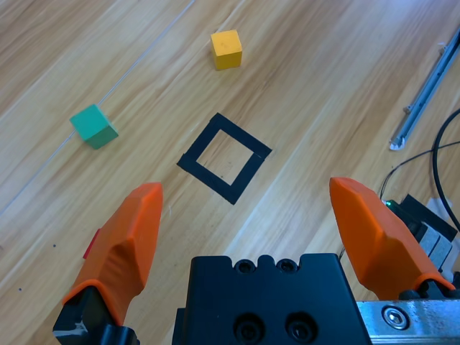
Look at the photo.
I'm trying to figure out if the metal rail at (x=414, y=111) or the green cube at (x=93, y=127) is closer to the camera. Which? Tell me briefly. Going with the green cube.
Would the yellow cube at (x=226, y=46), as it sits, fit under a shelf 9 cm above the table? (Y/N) Y.
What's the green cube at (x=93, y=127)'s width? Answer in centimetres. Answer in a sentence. It measures about 4.3 cm.
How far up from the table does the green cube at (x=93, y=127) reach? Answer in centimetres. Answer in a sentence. It's 4.0 cm tall.
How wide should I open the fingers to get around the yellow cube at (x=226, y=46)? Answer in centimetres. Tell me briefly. About 4.5 cm.
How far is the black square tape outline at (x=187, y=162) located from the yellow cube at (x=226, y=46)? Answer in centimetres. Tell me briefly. Around 18.2 cm.
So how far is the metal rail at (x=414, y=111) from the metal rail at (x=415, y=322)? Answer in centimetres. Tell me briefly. approx 46.5 cm
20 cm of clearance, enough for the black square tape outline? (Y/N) Y.
